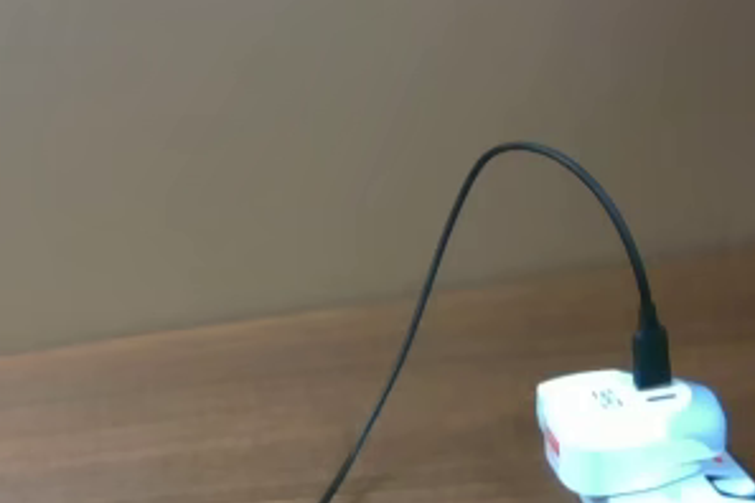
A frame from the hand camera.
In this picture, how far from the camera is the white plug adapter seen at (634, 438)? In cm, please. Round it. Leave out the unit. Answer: 33
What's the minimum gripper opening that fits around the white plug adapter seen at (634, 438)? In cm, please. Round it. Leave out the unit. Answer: 7
